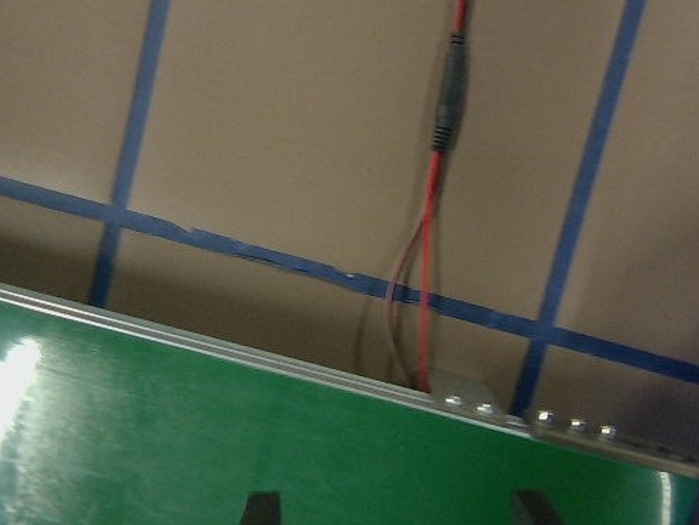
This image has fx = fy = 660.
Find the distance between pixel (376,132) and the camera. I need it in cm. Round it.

35 cm

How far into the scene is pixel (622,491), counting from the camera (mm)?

291 mm

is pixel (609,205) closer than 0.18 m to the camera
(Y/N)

N

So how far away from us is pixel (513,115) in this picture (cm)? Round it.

35 cm

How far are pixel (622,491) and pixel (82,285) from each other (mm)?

291 mm

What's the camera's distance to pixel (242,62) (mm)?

349 mm

